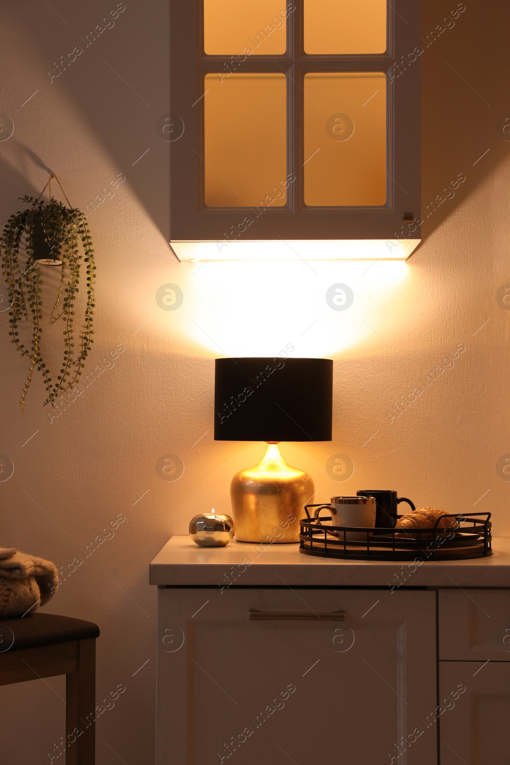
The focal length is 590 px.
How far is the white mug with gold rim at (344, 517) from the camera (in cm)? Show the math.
Opposite edges: (314, 515), (375, 515)
Physical size ~ 15.4 cm
Size in pixels = 375 - 314 = 61 px
Depth = focal length * physical size / size in pixels = 590 * 15.4 / 61 = 149.0 cm
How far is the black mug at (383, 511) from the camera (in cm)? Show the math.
Opposite edges: (356, 491), (414, 509)
Physical size ~ 16.0 cm
Size in pixels = sqrt((414 - 356)**2 + (509 - 491)**2) = 61 px
Depth = focal length * physical size / size in pixels = 590 * 16.0 / 61 = 154.8 cm
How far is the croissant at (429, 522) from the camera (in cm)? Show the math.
Opposite edges: (395, 527), (457, 521)
Physical size ~ 15.3 cm
Size in pixels = sqrt((457 - 395)**2 + (527 - 521)**2) = 62 px
Depth = focal length * physical size / size in pixels = 590 * 15.3 / 62 = 145.6 cm
